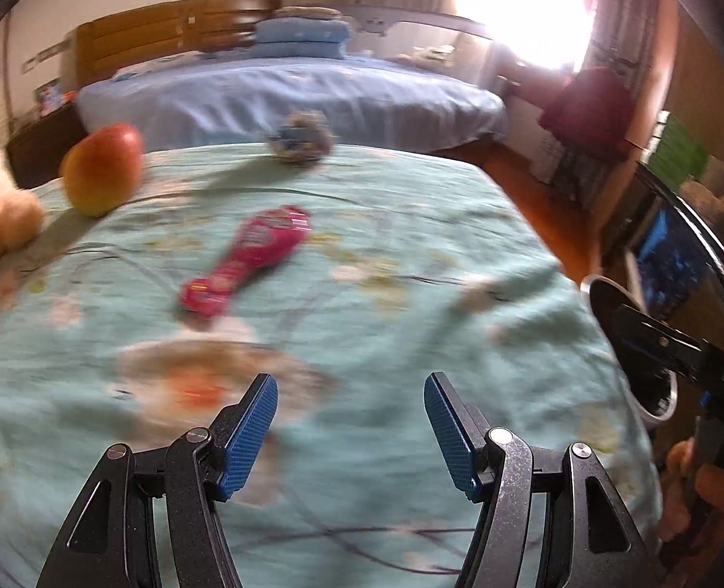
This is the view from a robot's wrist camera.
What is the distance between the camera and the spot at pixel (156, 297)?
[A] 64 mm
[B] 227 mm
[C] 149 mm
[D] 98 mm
C
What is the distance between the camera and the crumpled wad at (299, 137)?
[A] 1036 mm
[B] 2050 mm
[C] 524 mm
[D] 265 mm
D
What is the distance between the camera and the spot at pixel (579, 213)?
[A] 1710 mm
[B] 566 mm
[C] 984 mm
A
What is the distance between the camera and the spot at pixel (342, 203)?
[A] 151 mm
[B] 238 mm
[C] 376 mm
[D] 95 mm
B
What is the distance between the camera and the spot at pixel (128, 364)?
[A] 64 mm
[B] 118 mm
B
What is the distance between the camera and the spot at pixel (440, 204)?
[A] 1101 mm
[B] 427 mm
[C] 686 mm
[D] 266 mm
D
